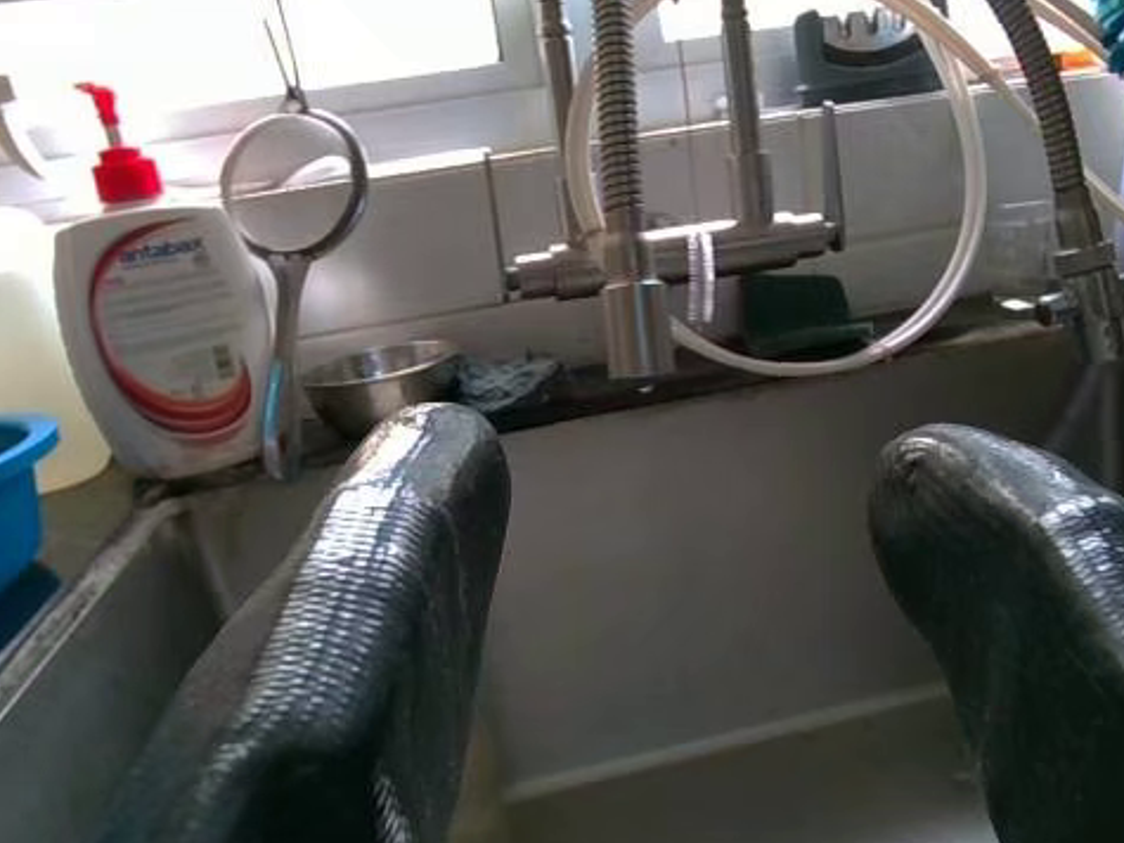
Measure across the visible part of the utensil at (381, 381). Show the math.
Actual size ≈ 8.2 cm
Endpoints: (318, 412), (455, 347)
Size in the image = √((455 − 318)² + (412 − 347)²) = 152 px
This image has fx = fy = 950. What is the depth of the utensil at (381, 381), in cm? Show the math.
Distance = focal length × actual size / size in the image = 950 × 8.2 / 152 = 51.2 cm
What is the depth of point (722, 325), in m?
0.557
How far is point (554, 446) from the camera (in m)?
0.509
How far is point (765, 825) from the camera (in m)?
0.509
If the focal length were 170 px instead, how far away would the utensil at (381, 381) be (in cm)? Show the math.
Distance = focal length × actual size / size in the image = 170 × 8.2 / 152 = 9.2 cm
